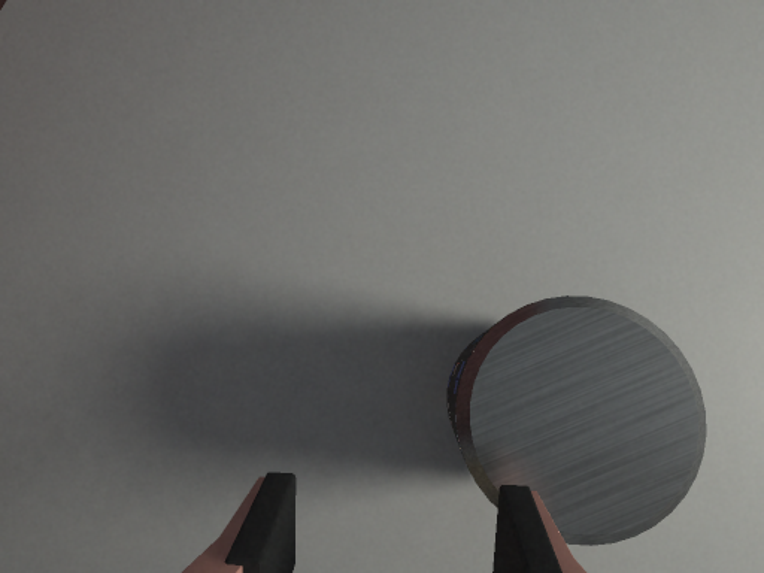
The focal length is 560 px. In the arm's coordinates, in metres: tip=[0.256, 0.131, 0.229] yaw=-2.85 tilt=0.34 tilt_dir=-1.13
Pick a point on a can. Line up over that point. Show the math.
Can: at (581, 415)
Spot straight below the gripper: (413, 445)
Gap right in the picture ≈ 0.051 m
Gap up in the picture ≈ 0.025 m
Picture right, in the arm's axes = (cos(yaw), sin(yaw)) = (cos(-2.85), sin(-2.85)) = (-0.958, -0.287)
Picture up, in the arm's axes = (-sin(yaw), cos(yaw)) = (0.287, -0.958)
Move = gap right × picture right + gap up × picture up = 0.051 × (-0.958, -0.287) + 0.025 × (0.287, -0.958) = (-0.042, -0.039) m
Goal = tip + move = (0.256, 0.131) + (-0.042, -0.039) = (0.214, 0.092) m
Distance to move = √((-0.042)² + (-0.039)²) = 0.057 m
Lined up before moving (within 0.02 m)? 0.057 ≥ 0.02, so no
